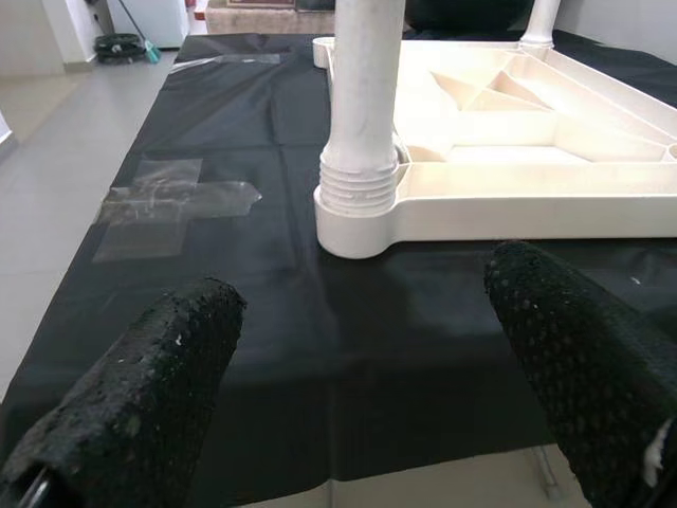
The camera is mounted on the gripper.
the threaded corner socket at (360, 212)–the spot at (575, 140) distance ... 10 in
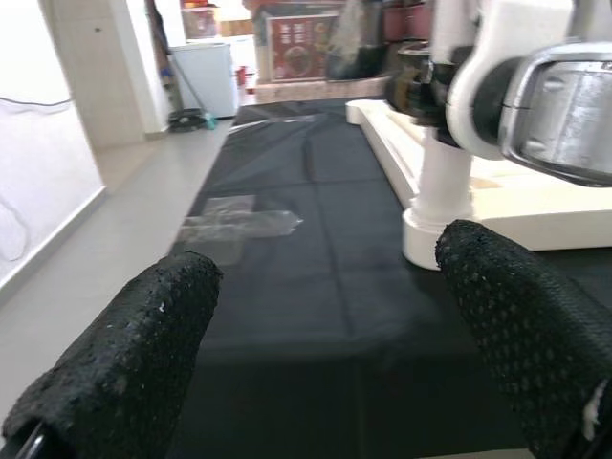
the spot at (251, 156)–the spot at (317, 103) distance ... 14 in
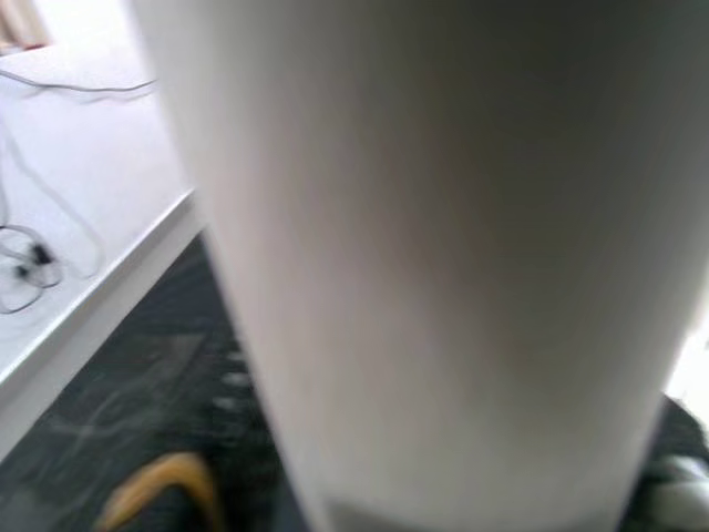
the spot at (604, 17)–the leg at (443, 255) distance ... 1 in
